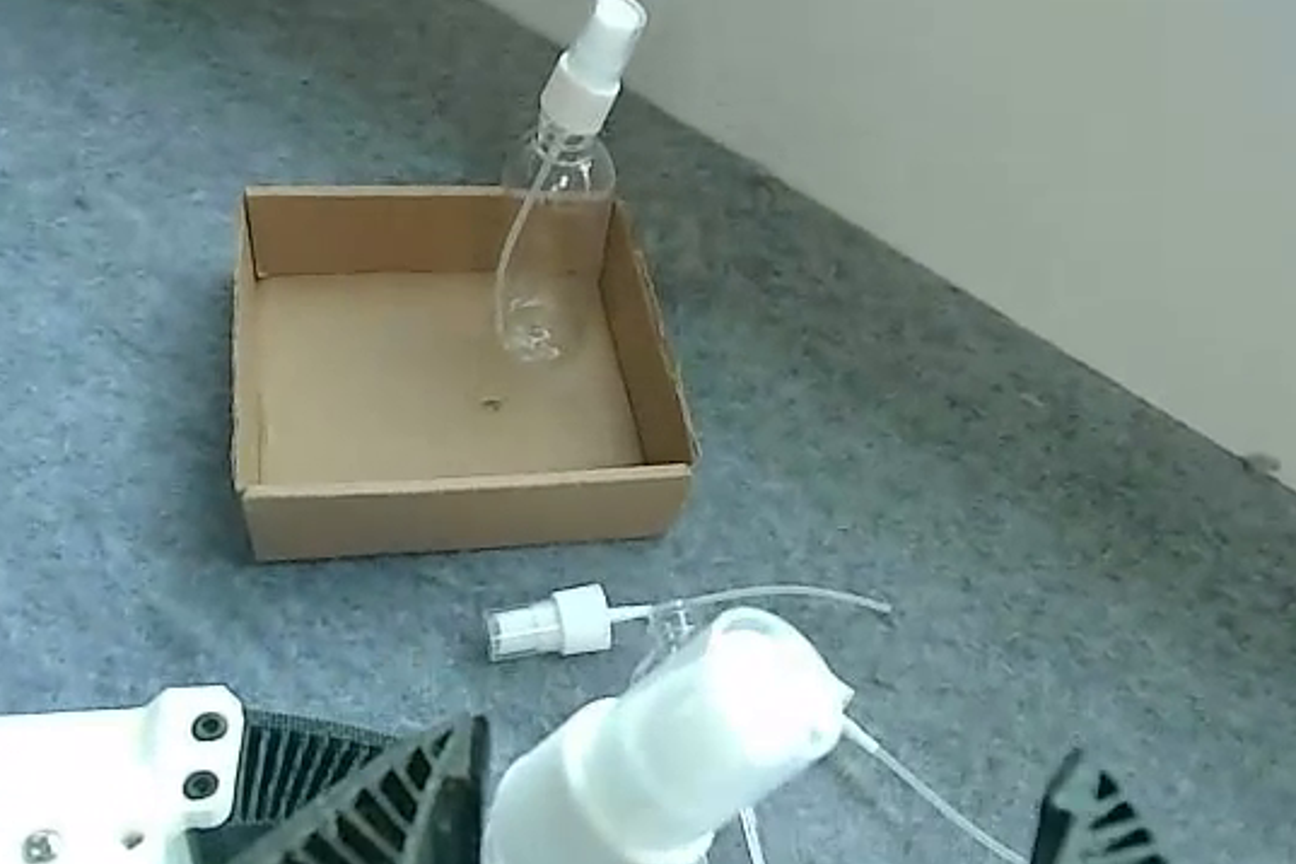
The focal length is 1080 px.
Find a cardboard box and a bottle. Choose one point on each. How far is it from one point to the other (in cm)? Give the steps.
Cardboard box: pixel (389, 430), depth ≈ 42.2 cm
Bottle: pixel (561, 174), depth ≈ 38.7 cm
Gap in the image plane ≈ 11.0 cm
Depth gap = 42.2 - 38.7 = 3.5 cm
Distance = √(gap in the image plane² + depth gap²) = √(11.0² + 3.5²) = 11.5 cm
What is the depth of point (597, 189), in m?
0.399
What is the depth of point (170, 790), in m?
0.170
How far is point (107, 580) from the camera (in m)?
0.371
